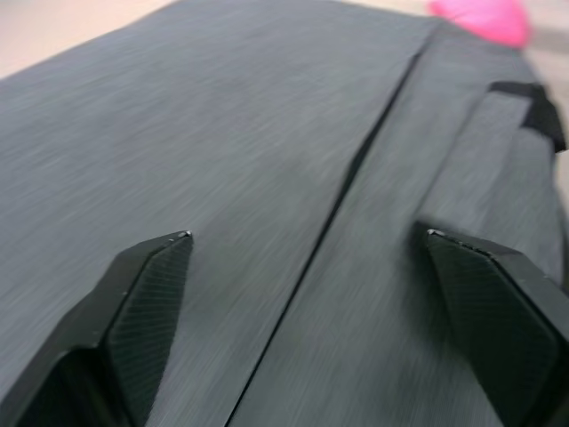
**In three-dimensional space, how far apart are the spot at pixel (220, 386) and the spot at pixel (424, 139)?**
About 10.9 cm, straight-line.

**Give me the range from the camera to the spot at pixel (35, 215).**
Depth: 10.4 cm.

**So how much further back is the spot at pixel (461, 182) than the spot at pixel (220, 386), then?**
Around 3.3 cm deeper.

**Which of the two, the spot at pixel (424, 139) or the spot at pixel (377, 348), is further from the camera?**
It would be the spot at pixel (424, 139).

**How far apart, point to point, are the spot at pixel (377, 348) and the spot at pixel (397, 407)?**
1.4 cm

**What's the distance from my viewpoint to the spot at pixel (397, 407)?**
Close to 8.1 cm.

**Less than 4.2 cm from the camera: is that where the spot at pixel (439, 404) is?**
no

